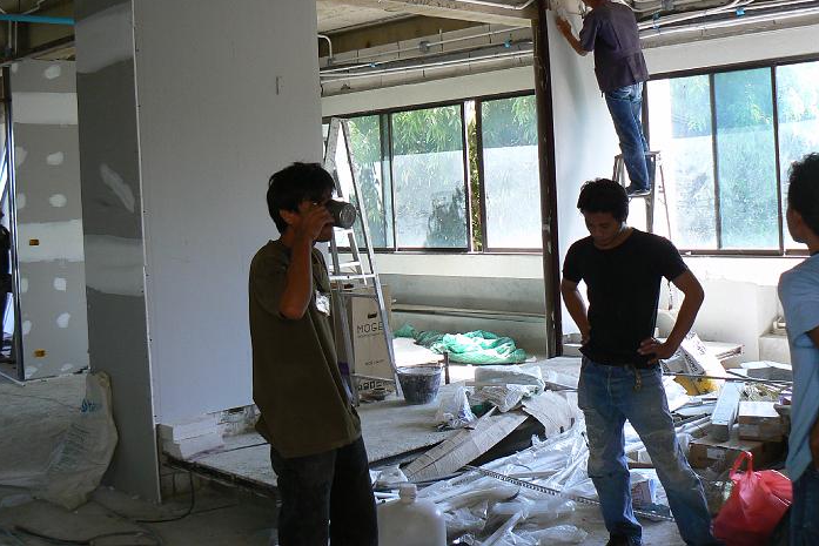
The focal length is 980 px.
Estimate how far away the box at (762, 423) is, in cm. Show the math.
Edges: (736, 421), (787, 421)
Physical size ≈ 26.8 cm
Size in pixels = 787 - 736 = 51 px
Distance = focal length × physical size / size in pixels = 980 × 26.8 / 51 = 515.0 cm
